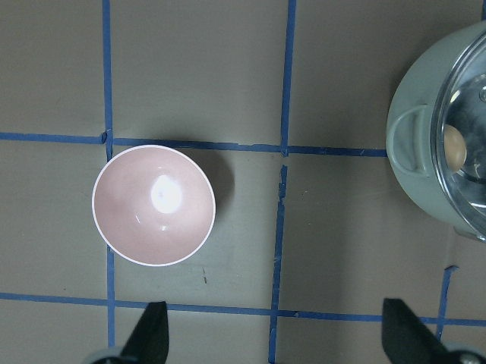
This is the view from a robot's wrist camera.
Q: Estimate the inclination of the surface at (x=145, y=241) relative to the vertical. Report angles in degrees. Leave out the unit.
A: 17
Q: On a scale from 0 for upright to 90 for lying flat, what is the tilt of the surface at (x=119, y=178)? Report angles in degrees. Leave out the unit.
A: 23
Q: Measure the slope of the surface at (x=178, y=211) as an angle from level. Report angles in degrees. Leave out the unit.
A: 8
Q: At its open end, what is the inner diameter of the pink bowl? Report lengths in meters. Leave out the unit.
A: 0.138
